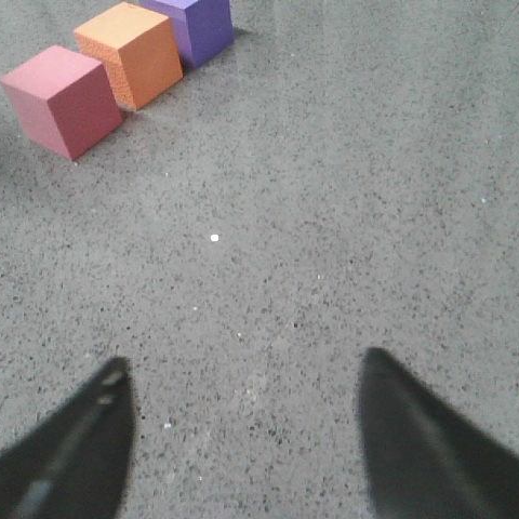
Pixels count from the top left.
Along the camera axes (x forward, y right, z down), how far is the square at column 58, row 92 from the camera in each direction? Give signed values in millimeters.
(401, -139, -116)

